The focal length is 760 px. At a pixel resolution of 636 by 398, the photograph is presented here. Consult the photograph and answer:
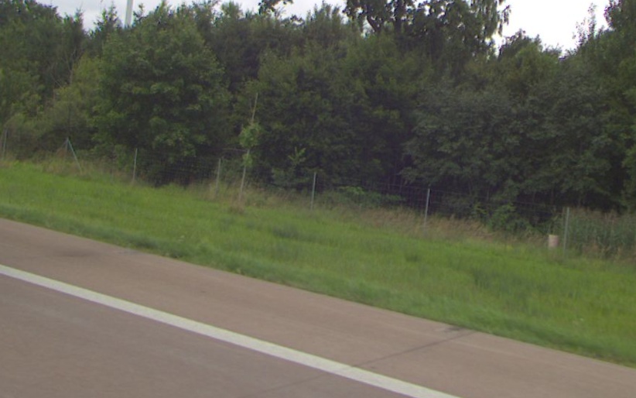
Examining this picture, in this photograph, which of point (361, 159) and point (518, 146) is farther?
point (361, 159)

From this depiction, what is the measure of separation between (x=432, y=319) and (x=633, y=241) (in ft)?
69.6

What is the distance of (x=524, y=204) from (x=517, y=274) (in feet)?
73.8

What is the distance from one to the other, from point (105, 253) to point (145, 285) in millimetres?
2214

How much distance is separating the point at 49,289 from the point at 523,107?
31799 millimetres

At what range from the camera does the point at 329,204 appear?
36521 mm

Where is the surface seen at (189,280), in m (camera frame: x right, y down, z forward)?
(-1.53, 0.93, 9.20)

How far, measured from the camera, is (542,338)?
8.44 metres

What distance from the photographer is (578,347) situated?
8.26m

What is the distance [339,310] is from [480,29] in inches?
1594

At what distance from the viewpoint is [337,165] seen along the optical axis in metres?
38.8

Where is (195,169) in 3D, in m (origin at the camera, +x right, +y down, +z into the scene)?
(-7.55, -1.74, 47.42)

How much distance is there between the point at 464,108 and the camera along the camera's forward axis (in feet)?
122

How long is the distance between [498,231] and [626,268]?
9595mm

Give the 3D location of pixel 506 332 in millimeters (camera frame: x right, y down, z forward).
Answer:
(2043, 1386, 8238)

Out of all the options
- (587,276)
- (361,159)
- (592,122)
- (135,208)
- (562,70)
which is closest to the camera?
(587,276)

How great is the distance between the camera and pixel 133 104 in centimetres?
4128

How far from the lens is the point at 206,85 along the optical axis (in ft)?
143

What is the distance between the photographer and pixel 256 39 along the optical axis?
68.8 metres

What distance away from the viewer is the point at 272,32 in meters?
67.9

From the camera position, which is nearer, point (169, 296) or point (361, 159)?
point (169, 296)

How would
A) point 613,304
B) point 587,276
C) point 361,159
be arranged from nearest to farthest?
point 613,304, point 587,276, point 361,159

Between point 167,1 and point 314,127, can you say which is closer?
point 314,127
